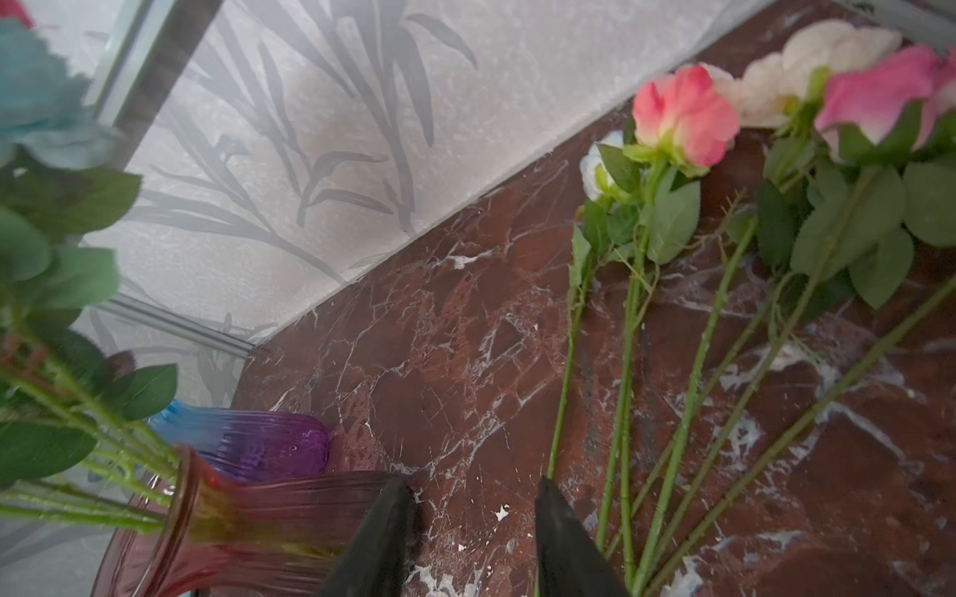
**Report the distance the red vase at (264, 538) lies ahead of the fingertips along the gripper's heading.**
8.2 cm

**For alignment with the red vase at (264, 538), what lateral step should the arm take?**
left by 14.9 cm

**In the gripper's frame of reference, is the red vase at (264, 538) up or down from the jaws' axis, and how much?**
down by 16.5 cm

